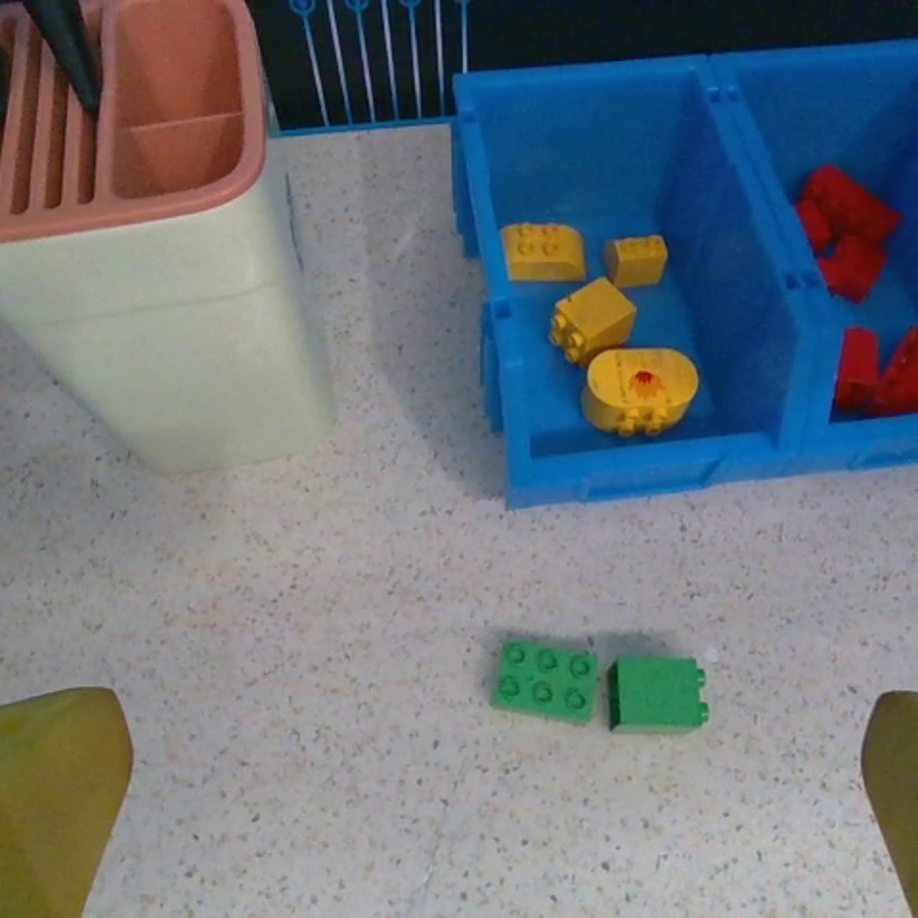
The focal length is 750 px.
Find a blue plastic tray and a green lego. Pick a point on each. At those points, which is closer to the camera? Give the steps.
Blue plastic tray: at (697, 152), depth: about 43.7 cm
Green lego: at (544, 679), depth: about 36.6 cm
Comparison: 36.6 < 43.7
Closer: green lego
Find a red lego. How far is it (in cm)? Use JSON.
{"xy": [917, 373], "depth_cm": 43.9}
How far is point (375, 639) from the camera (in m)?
0.393
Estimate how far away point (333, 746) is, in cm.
36.9
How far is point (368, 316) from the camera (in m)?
0.488
